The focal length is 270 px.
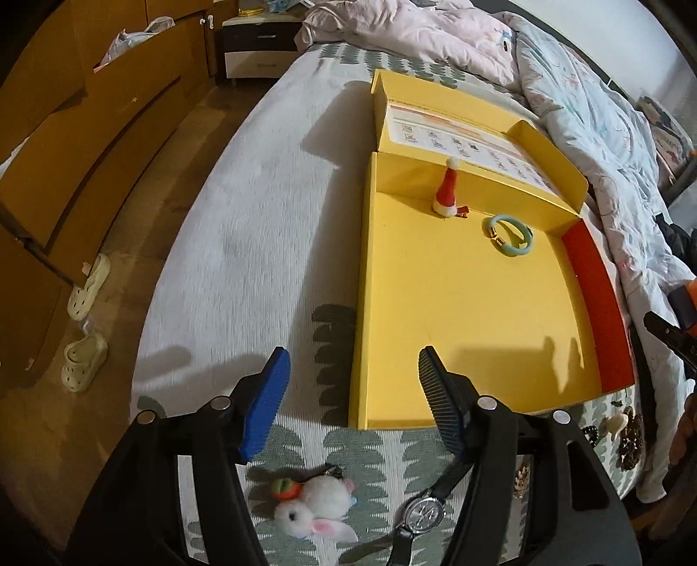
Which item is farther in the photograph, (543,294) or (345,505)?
(543,294)

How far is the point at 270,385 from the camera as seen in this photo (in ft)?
0.311

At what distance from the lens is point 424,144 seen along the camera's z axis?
0.284 meters

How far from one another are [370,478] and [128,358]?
0.736 metres

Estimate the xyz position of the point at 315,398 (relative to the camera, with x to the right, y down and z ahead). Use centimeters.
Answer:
(-2.6, 8.6, 18.8)

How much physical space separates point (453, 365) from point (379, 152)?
21.9 centimetres

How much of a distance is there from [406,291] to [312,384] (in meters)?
0.116

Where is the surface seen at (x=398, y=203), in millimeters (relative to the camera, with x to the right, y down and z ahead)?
(55, -91, 294)

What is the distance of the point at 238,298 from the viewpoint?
21.7cm

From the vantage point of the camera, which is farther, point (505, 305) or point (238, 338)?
point (505, 305)

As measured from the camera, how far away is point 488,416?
2.64 inches

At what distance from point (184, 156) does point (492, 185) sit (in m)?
1.090

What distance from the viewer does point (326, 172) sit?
28.5 cm

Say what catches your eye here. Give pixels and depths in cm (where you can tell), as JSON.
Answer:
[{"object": "pale green ring-shaped band", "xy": [509, 235]}, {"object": "watch", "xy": [421, 514]}, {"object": "fluffy white bunny clip", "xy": [314, 507], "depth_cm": 12.7}, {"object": "little red Santa hat clip", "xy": [448, 188], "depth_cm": 26.2}, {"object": "yellow box", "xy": [458, 296], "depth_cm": 24.4}, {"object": "bed", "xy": [244, 244], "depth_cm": 24.1}]

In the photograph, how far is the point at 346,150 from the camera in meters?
0.306

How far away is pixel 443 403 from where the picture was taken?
0.084m

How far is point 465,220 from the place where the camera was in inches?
11.69

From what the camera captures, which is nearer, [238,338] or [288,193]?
[238,338]
